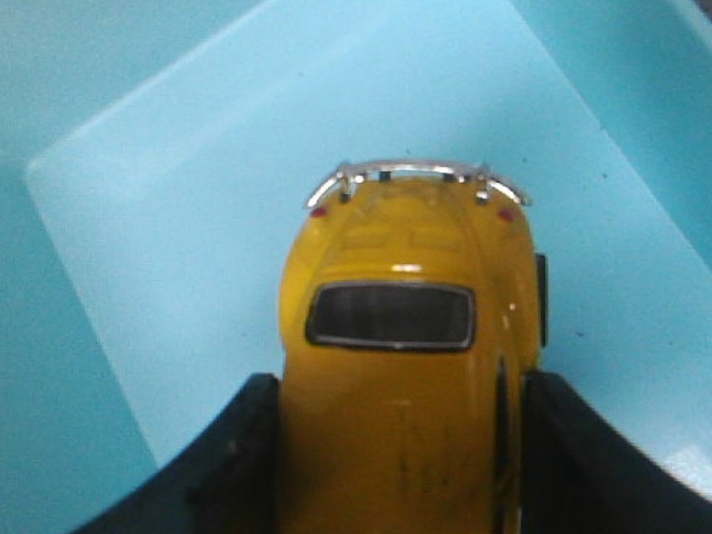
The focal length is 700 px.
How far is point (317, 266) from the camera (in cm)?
11.3
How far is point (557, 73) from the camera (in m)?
0.278
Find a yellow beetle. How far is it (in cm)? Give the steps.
Location: (410, 311)
Edge pixels: (282, 396), (520, 398)
Apparent size = √((520 − 282)² + (398 − 396)²) = 238 px
Actual size ≈ 3.7 cm
Depth = focal length × actual size / apparent size = 700 × 3.7 / 238 = 10.9 cm
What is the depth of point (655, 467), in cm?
9.0
